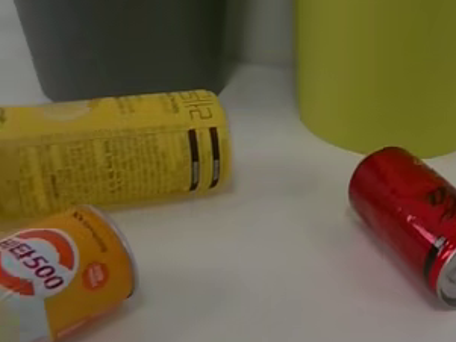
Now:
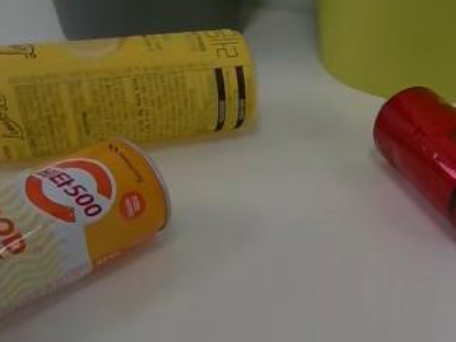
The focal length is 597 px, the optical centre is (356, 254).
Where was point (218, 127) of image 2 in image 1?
[192, 188]
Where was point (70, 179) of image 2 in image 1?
[30, 250]
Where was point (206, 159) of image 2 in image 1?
[179, 220]
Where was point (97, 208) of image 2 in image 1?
[58, 279]
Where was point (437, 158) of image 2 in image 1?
[411, 220]
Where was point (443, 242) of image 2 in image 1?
[419, 305]
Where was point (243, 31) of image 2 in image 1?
[220, 89]
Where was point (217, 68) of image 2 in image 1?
[190, 130]
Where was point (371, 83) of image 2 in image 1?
[349, 140]
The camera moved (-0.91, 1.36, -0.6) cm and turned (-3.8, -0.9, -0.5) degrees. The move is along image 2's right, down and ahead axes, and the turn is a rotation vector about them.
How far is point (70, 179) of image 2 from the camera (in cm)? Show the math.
Match in image 1: (30, 250)
Lens distortion: small
Corrected for the turn = (30, 250) rotated by (3.8, 0.9, 0.5) degrees = (41, 208)
Disparity in x = 41 − 70 = -29 px
Pixels from centre = 41 − 356 = -315 px
Depth = (focal length × move right − pixels from centre × move ahead) ÷ disparity = (597 × (-0.91) − (-315) × (-0.6)) ÷ (-29) = (-543.27 − 189) ÷ (-29) = -732.27 ÷ (-29) = 25.3 cm
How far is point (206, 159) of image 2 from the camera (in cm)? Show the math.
Match in image 1: (179, 220)
Lens distortion: small
Corrected for the turn = (179, 220) rotated by (3.8, 0.9, 0.5) degrees = (189, 179)
Disparity in y = 179 − 159 = 20 px
Pixels from centre = 179 − 254 = -75 px
Depth = (focal length × move down − pixels from centre × move ahead) ÷ disparity = (597 × 1.36 − (-75) × (-0.6)) ÷ 20 = (811.92 − 45) ÷ 20 = 766.92 ÷ 20 = 38.3 cm
